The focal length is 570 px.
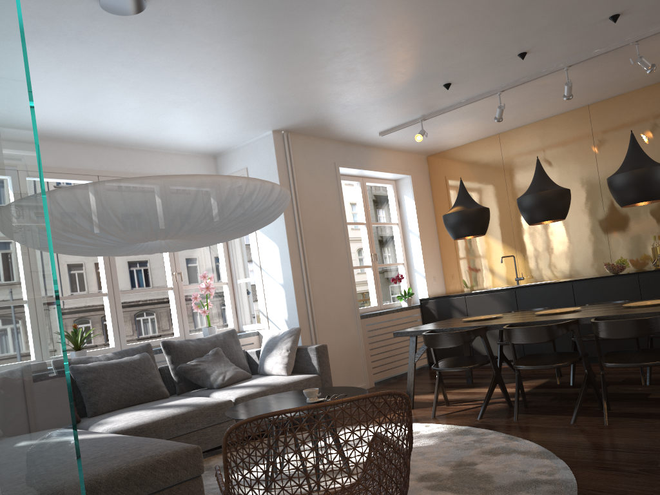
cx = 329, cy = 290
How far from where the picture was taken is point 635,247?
20.2 ft

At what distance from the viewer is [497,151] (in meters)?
7.11

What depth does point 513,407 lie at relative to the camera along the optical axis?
4.48 metres

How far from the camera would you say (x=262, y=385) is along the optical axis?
461 cm

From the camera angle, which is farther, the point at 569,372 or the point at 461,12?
the point at 569,372

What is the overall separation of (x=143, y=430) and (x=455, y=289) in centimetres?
499

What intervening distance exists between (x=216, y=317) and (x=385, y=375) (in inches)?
1908

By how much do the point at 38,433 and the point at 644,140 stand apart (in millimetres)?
6466

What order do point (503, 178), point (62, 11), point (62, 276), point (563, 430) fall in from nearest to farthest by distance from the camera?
point (62, 11)
point (563, 430)
point (503, 178)
point (62, 276)

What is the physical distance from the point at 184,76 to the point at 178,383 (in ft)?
8.10

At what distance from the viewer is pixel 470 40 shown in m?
4.20

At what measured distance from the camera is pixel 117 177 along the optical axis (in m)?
5.43

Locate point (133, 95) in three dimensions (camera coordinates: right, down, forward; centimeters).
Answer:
(-150, -149, 434)

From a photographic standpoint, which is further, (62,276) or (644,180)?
(62,276)

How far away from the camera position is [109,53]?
11.9 ft

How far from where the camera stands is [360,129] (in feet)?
20.0

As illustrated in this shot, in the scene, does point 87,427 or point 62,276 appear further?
point 62,276

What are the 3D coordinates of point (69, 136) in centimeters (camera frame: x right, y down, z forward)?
(-231, -136, 506)

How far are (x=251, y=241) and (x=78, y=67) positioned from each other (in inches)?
102

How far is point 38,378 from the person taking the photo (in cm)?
126

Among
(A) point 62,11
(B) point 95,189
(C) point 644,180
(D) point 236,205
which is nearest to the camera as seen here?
(B) point 95,189

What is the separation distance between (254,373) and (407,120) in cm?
306

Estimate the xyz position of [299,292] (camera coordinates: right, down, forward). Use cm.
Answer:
(-31, 2, 571)
